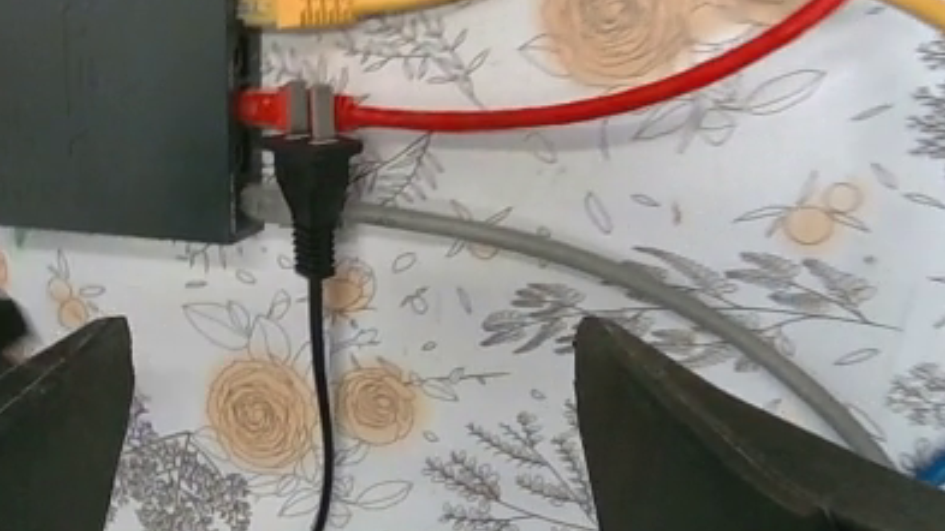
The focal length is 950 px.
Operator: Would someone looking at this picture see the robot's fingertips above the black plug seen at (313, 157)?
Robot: No.
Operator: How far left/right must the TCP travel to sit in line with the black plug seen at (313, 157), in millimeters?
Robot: 12 mm left.
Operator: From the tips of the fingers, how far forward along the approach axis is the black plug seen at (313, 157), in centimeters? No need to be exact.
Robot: 10 cm.
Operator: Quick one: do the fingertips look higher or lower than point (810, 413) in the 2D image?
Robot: Higher.
